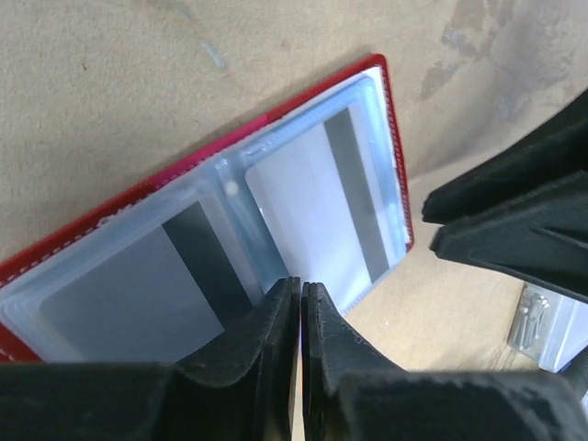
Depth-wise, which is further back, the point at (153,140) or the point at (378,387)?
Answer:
the point at (153,140)
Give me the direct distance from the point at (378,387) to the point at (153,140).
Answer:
10.6 centimetres
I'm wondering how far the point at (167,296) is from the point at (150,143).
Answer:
4.7 centimetres
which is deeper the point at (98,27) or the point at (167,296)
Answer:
the point at (167,296)
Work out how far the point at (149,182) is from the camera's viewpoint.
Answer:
12.1 centimetres
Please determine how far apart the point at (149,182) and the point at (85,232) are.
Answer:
2.2 centimetres
